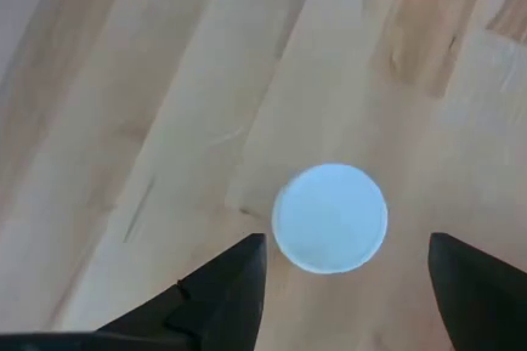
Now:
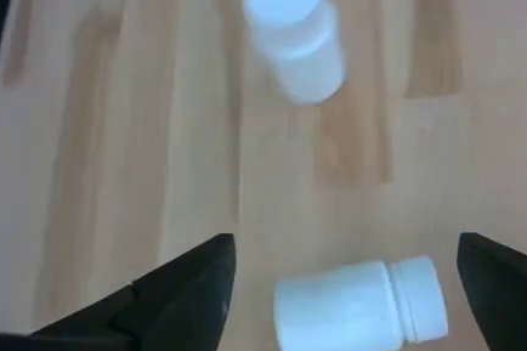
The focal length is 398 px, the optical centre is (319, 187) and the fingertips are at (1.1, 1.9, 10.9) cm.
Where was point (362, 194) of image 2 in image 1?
[408, 98]
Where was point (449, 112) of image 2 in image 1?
[519, 61]
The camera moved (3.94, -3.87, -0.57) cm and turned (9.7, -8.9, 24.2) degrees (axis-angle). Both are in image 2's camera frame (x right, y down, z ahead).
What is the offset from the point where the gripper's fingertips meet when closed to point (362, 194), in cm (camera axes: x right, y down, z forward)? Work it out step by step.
In image 1: (408, 98)
Lens distortion: small
With the camera's turn undone = (408, 98) rotated by (-9.7, 8.9, -24.2) degrees = (439, 121)
Parallax in x = 439 - 362 = 77 px
Pixels from centre = 439 - 319 = 120 px
Depth = (focal length × move right - pixels from centre × move ahead) / parallax = (398 × 3.94 - 120 × (-0.57)) / 77 = (1568.12 - (-68.4)) / 77 = 1636.52 / 77 = 21.3 cm
Right of the camera = (x - centre x) × depth / focal length = (362 - 319) × 21.3 / 398 = 2.3 cm
Down from the camera = (y - centre y) × depth / focal length = (194 - 187) × 21.3 / 398 = 0.4 cm
Offset = (right, down, depth) - fingertips = (2.3, 0.4, 21.3) - (1.1, 1.9, 10.9) = (1.2, -1.5, 10.4) cm
Would closing now pinch that exact spot? no
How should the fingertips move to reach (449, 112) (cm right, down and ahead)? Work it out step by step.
In image 1: (519, 61)
Lens distortion: small
With the camera's turn undone = (519, 61) rotated by (-9.7, 8.9, -24.2) degrees = (527, 39)
Parallax in x = 527 - 449 = 78 px
Pixels from centre = 527 - 319 = 208 px
Depth = (focal length × move right - pixels from centre × move ahead) / parallax = (398 × 3.94 - 208 × (-0.57)) / 78 = (1568.12 - (-118.56)) / 78 = 1686.68 / 78 = 21.6 cm
Right of the camera = (x - centre x) × depth / focal length = (449 - 319) × 21.6 / 398 = 7.1 cm
Down from the camera = (y - centre y) × depth / focal length = (112 - 187) × 21.6 / 398 = -4.1 cm
Offset = (right, down, depth) - fingertips = (7.1, -4.1, 21.6) - (1.1, 1.9, 10.9) = (6.0, -6.0, 10.7) cm
Would closing now pinch that exact spot? no
